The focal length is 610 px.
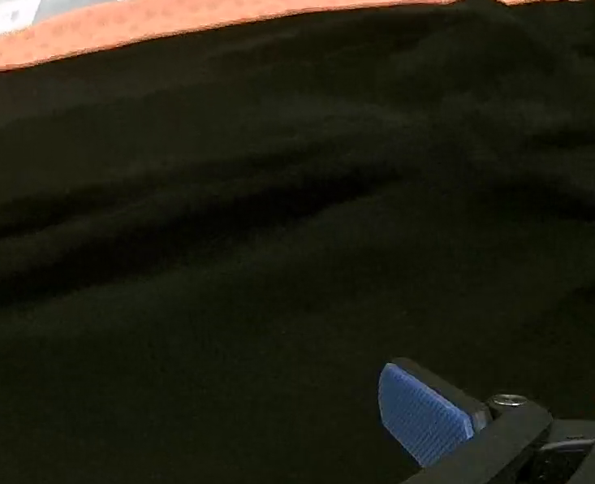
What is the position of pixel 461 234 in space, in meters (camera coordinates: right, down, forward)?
(0.086, -0.003, 0.308)

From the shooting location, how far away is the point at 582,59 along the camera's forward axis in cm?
42.5

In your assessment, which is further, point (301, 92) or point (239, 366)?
point (301, 92)

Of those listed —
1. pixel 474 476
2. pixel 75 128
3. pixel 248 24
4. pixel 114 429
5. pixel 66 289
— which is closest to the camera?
pixel 474 476

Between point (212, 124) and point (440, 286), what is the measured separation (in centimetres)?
18.1

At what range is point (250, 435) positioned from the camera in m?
0.233

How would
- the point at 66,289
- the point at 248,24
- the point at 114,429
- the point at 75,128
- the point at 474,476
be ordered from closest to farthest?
the point at 474,476, the point at 114,429, the point at 66,289, the point at 75,128, the point at 248,24

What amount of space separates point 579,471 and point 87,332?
229 mm

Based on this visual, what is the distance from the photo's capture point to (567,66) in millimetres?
418

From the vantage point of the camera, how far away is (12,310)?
0.878 feet

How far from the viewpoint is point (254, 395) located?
24.5 cm

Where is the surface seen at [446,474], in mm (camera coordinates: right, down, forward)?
(21, 31, 77)

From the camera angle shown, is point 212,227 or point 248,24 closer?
point 212,227

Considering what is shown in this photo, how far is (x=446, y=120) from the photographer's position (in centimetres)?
36.6

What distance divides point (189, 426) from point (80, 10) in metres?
0.462

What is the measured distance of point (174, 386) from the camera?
9.68 inches

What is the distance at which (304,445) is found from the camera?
231mm

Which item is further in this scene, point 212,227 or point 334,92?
point 334,92

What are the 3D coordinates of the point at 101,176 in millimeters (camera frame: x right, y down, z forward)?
(-107, -36, 320)

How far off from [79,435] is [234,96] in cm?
25.6

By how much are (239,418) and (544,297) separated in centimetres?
15.6

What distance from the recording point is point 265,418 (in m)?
0.238
